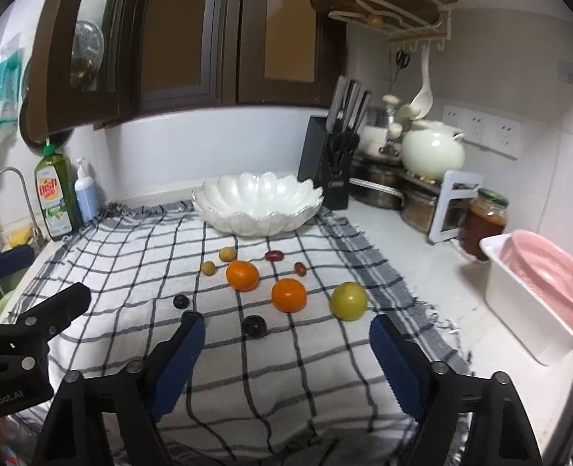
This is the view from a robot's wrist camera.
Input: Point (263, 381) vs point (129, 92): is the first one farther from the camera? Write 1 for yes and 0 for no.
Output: 0
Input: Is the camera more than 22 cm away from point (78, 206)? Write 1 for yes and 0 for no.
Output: 1
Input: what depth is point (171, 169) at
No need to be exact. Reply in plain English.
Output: It's 61 cm away.
